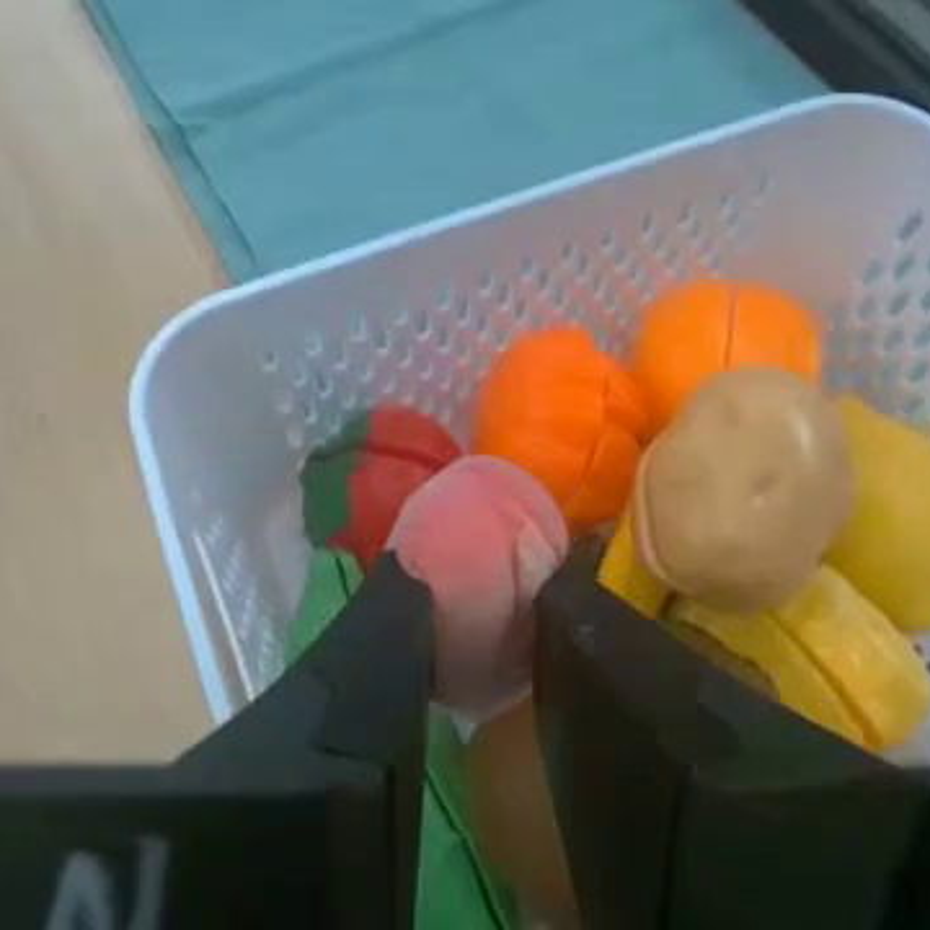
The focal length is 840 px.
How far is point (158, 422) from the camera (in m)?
0.17
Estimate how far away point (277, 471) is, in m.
0.23
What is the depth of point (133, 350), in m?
0.28
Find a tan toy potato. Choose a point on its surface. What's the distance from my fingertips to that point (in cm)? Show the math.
Where the fingertips would meet: pixel (486, 603), depth ≈ 10.9 cm
Tan toy potato: pixel (745, 499), depth ≈ 17.1 cm
Forward = object depth − fingertip depth = 17.1 − 10.9 = 6.2 cm
Right of the fingertips ≈ 5.9 cm
Down from the fingertips ≈ -1.0 cm
Total distance = √(forward² + right² + down²) = √(6.2² + 5.9² + (-1.0)²) = 8.6 cm
